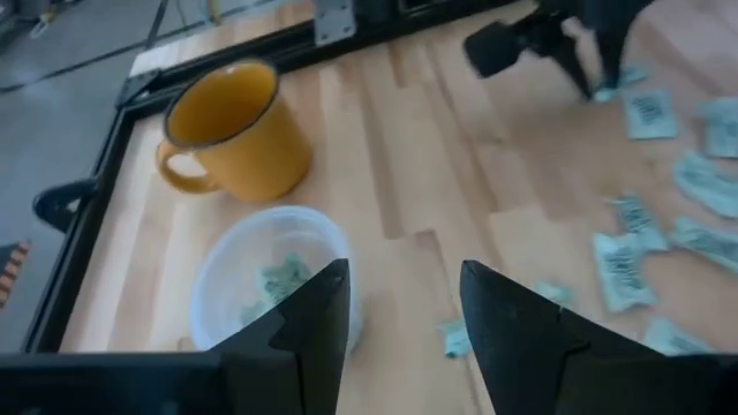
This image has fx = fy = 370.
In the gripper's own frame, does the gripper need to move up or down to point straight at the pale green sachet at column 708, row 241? To aim directly at the pale green sachet at column 708, row 241, the end effector must shift, in its own frame, down.
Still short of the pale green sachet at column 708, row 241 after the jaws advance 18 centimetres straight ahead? No.
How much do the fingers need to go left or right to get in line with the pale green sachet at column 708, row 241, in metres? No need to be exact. Roughly 0.22 metres to the right for the pale green sachet at column 708, row 241.
